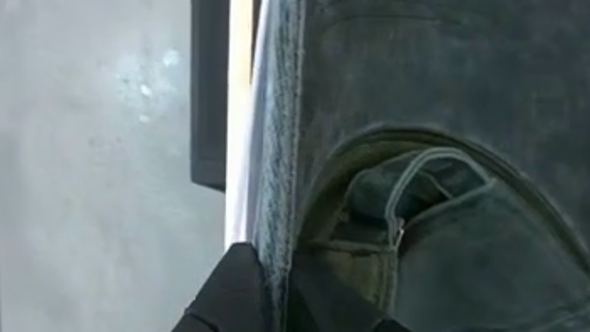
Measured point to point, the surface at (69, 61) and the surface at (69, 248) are 20 inches apart.
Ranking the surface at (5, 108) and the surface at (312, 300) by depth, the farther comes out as the surface at (5, 108).
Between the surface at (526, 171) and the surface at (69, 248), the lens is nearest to the surface at (526, 171).
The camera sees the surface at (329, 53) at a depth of 6 inches.
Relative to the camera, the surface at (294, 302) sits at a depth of 3 inches.
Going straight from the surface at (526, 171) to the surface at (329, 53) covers 3 inches.
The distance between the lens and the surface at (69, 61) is 54 inches.
